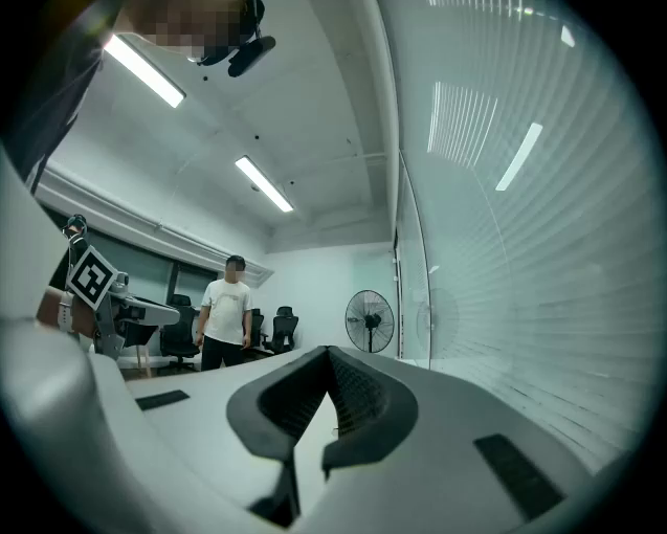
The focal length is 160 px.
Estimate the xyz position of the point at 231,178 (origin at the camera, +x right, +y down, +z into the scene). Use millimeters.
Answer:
(-1841, -1607, 2358)

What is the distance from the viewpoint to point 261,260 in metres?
3.628

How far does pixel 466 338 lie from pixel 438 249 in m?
0.381

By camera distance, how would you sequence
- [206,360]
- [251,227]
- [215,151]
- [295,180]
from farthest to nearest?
[251,227] → [295,180] → [215,151] → [206,360]

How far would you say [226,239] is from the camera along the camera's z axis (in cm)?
275.6

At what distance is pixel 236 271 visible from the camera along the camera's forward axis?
150.8 cm

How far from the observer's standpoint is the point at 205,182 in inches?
87.46

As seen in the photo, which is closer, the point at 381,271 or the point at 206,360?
the point at 206,360

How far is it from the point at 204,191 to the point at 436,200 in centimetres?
341.1

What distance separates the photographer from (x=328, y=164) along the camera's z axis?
235.5 cm

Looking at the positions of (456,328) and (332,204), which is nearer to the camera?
(456,328)

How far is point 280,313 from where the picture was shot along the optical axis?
105.13 inches

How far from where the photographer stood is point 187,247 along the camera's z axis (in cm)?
207.0

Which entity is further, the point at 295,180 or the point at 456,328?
the point at 295,180

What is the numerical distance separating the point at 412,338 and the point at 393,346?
144.9 cm

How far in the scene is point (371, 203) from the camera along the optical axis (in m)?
3.174

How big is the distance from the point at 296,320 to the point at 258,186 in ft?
7.578

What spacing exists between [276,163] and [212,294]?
2208 mm

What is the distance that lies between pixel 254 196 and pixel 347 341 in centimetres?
333.2

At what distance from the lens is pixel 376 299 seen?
1945 millimetres

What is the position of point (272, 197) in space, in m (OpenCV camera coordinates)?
(-0.932, -1.070, 2.225)

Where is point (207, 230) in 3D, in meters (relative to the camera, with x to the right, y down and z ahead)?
(-2.264, -0.653, 2.375)

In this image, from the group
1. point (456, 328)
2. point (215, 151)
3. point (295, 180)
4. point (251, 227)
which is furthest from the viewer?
point (251, 227)
